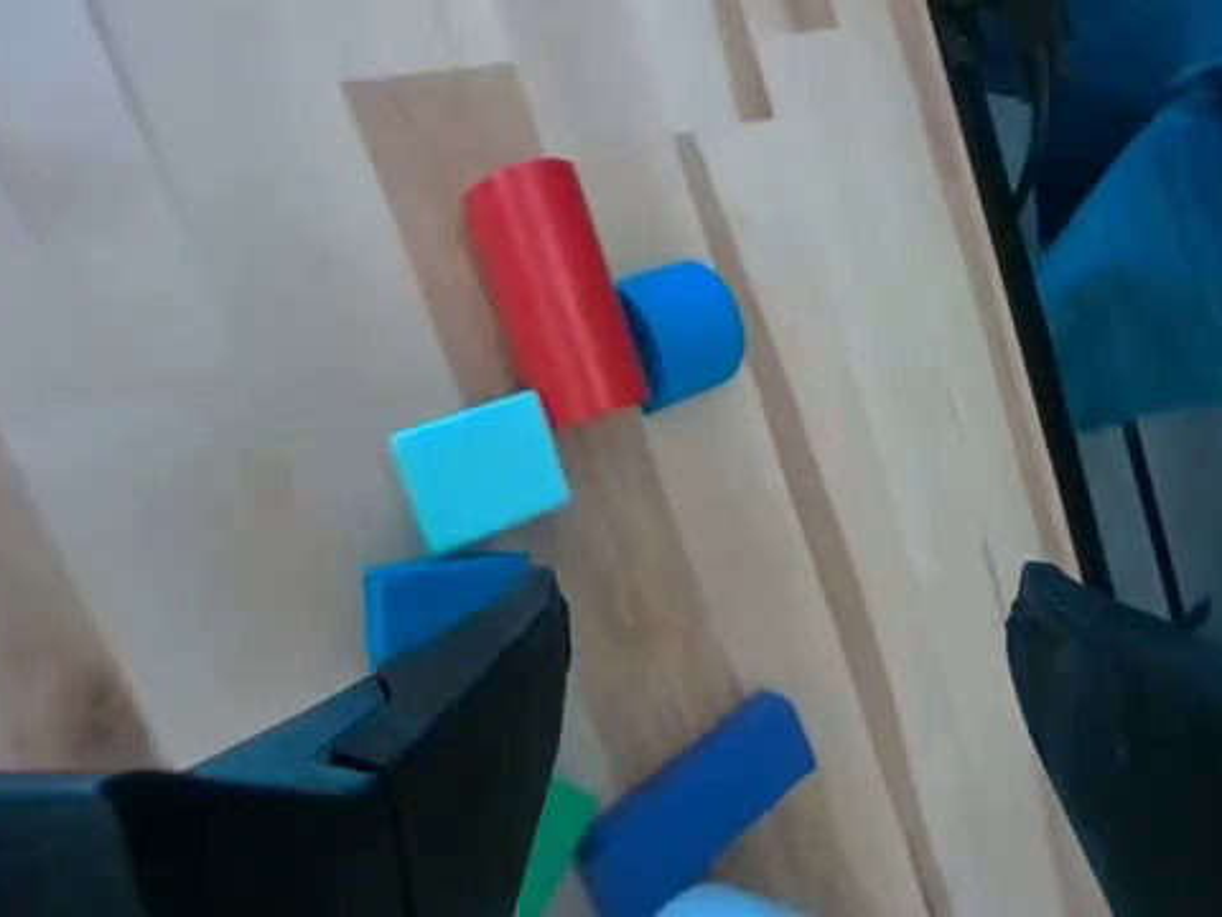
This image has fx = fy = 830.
Operator: After mirroring the image top-to-bottom, which would appear higher, the blue half-round block at (683, 317) or the teal cube at (479, 462)? Return JSON.
Robot: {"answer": "the teal cube"}
Operator: Reading the image from left to right, which do you come to first, the blue half-round block at (683, 317) or the teal cube at (479, 462)? Return JSON.
Robot: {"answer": "the teal cube"}
Operator: Suppose the picture is drawn on a screen starting at its top row. Which shows up first, the teal cube at (479, 462) or the blue half-round block at (683, 317)? Return JSON.
Robot: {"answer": "the blue half-round block"}
Operator: In the camera's image, would moving the teal cube at (479, 462) straight to the right head it toward the blue half-round block at (683, 317)? Return JSON.
Robot: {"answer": "yes"}
